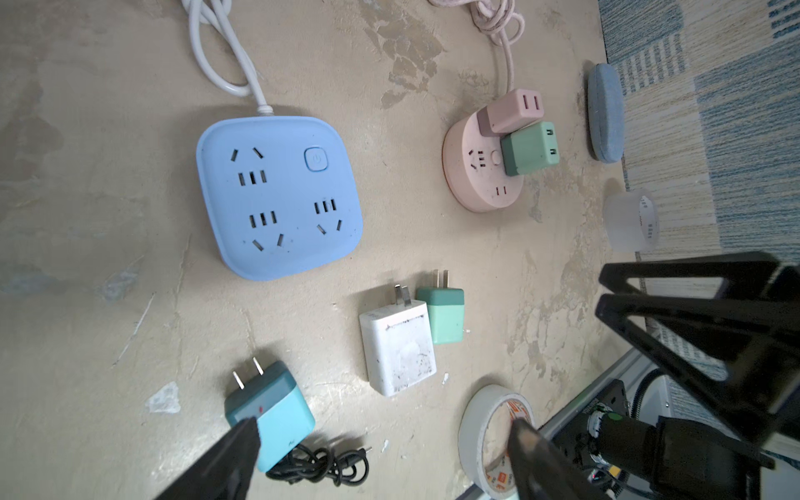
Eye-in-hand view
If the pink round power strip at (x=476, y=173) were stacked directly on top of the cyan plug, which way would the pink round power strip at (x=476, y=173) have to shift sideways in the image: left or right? Left.
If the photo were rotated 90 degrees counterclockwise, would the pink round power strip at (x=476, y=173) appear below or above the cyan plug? Above.
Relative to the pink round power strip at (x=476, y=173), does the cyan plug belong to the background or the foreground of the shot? The foreground.
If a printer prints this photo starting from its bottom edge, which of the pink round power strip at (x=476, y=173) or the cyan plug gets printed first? The cyan plug.
